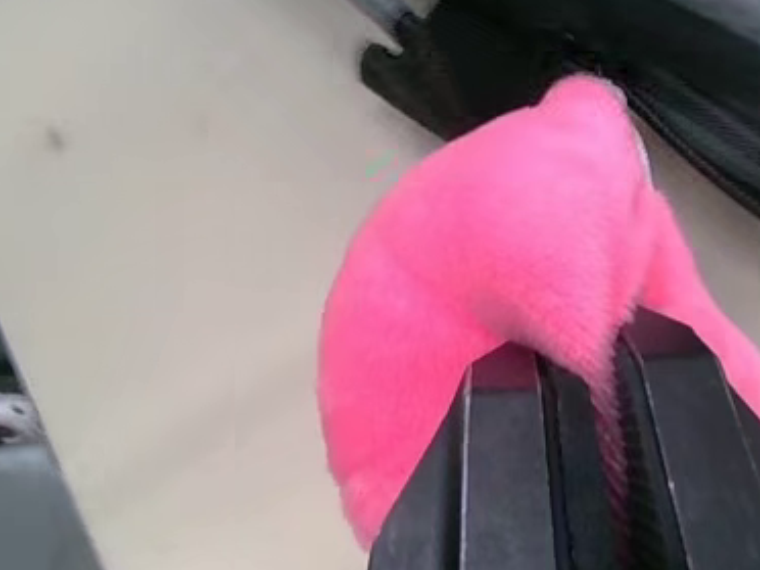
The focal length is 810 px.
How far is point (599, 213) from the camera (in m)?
0.09
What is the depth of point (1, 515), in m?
0.31
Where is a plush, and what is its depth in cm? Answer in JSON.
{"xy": [517, 282], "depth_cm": 8.4}
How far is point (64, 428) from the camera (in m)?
0.18
